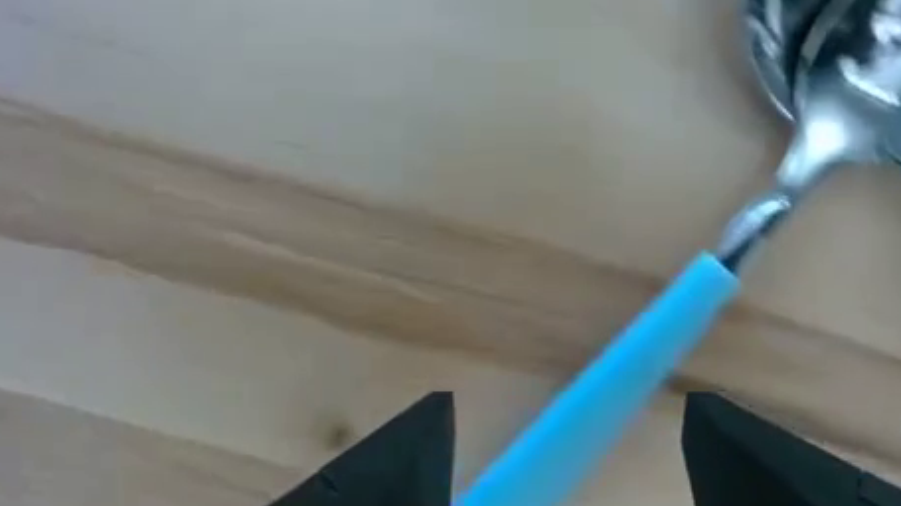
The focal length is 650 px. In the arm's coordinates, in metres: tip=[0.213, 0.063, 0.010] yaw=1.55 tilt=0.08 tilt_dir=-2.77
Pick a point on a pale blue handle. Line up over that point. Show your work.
Pale blue handle: at (556, 451)
Where the gripper would land: (581, 393)
Error right in the image ≈ -0.005 m
Error up in the image ≈ -0.012 m
Image right, in the arm's axes = (cos(yaw), sin(yaw)) = (cos(1.55), sin(1.55)) = (0.021, 1.000)
Image up, in the arm's axes = (-sin(yaw), cos(yaw)) = (-1.000, 0.021)
Move = error right × image right + error up × image up = -0.005 × (0.021, 1.000) + (-0.012) × (-1.000, 0.021) = (0.012, -0.005) m
Target = tip + move = (0.213, 0.063) + (0.012, -0.005) = (0.225, 0.058) m
Length of the move = √(0.012² + (-0.005)²) = 0.013 m
Lined up before the move (within 0.02 m)? 0.013 < 0.02, so yes
